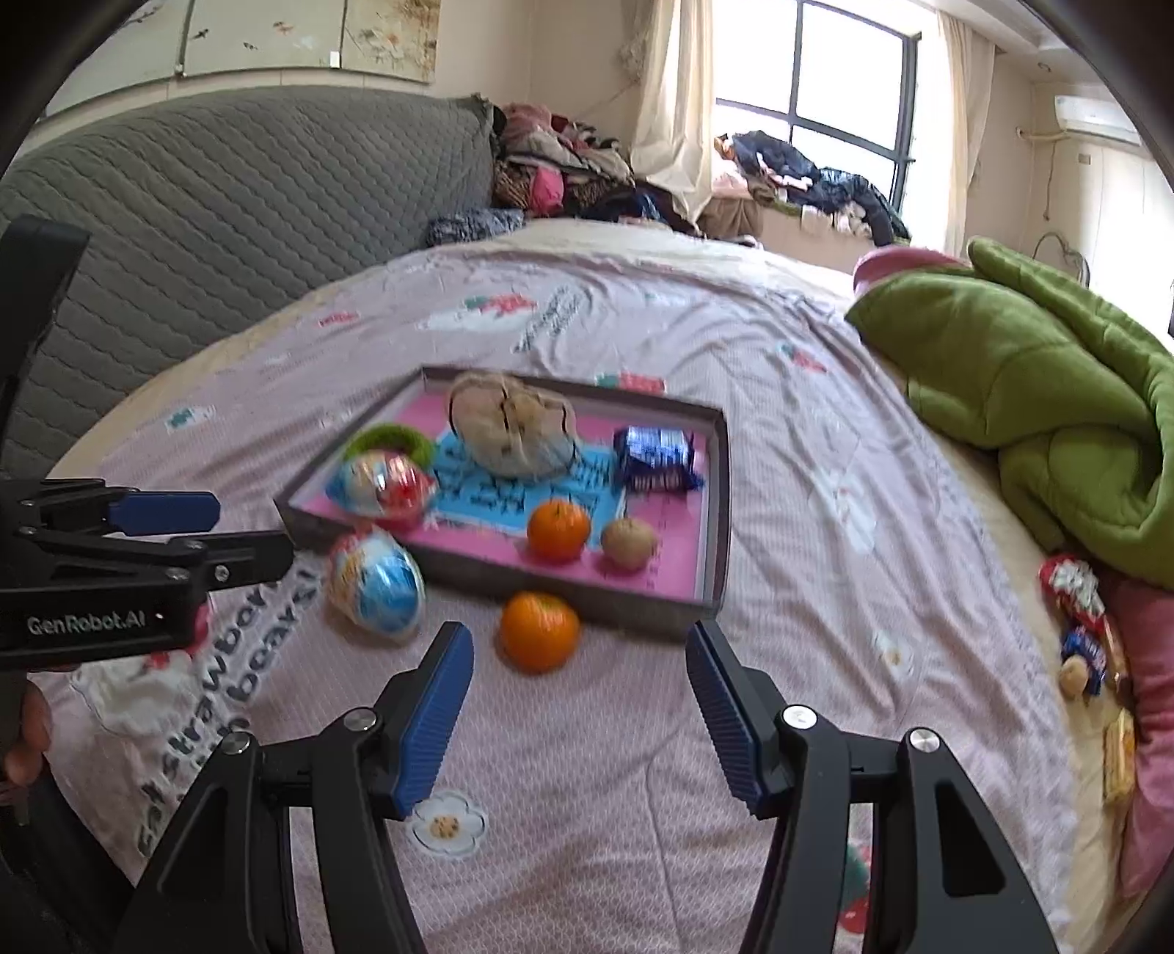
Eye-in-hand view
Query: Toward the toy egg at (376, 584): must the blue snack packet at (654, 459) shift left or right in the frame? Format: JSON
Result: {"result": "left"}
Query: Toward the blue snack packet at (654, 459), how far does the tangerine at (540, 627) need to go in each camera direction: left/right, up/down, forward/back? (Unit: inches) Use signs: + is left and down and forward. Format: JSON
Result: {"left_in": -2.8, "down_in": -3.7, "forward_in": 4.1}
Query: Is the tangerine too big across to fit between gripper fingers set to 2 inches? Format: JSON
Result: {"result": false}
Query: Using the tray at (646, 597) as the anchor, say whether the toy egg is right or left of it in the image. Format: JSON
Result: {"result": "left"}
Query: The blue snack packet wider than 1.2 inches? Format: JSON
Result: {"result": true}
